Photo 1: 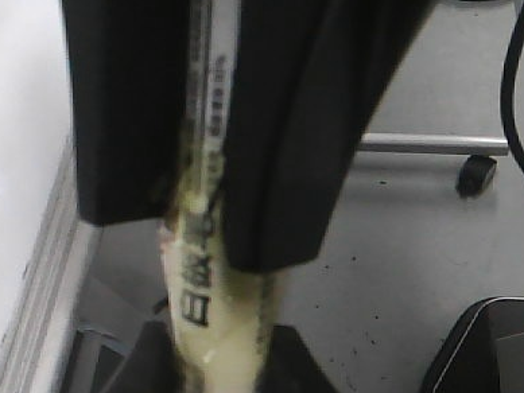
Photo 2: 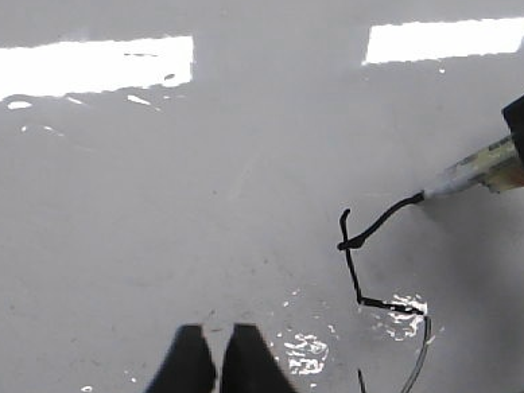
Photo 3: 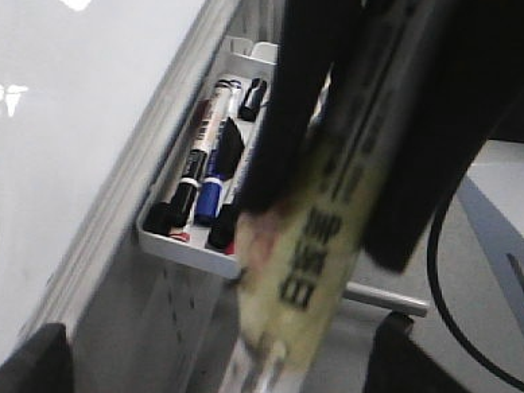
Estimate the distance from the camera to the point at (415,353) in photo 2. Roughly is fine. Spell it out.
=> Fourteen inches
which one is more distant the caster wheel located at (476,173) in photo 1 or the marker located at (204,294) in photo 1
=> The caster wheel
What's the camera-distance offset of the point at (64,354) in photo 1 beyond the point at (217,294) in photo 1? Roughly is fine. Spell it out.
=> Four inches
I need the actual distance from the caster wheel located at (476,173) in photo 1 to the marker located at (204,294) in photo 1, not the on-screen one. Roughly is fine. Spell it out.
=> Thirty-eight inches
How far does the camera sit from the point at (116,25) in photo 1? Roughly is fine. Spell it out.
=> Three inches
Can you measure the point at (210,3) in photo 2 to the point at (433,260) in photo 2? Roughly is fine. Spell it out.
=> Seven inches
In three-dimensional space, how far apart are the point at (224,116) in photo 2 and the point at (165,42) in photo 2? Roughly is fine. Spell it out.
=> Two inches
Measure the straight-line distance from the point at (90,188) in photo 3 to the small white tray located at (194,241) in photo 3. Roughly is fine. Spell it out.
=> Eight inches
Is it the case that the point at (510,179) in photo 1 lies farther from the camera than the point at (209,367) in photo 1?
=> Yes
